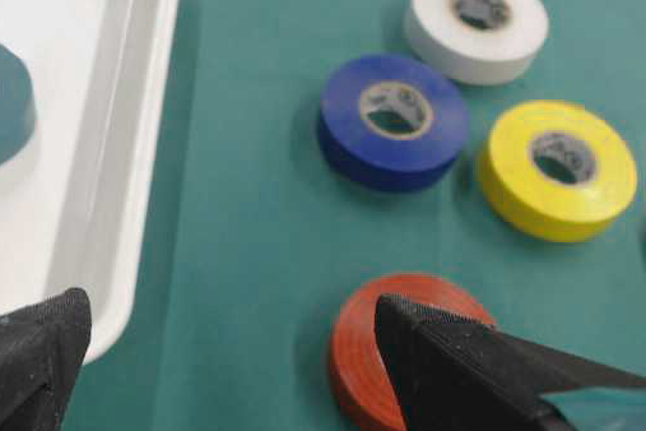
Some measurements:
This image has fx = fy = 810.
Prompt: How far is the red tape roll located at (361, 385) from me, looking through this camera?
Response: 32.5 centimeters

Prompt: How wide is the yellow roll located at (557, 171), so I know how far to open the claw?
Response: 7.1 centimeters

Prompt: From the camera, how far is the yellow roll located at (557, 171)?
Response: 41.1 centimeters

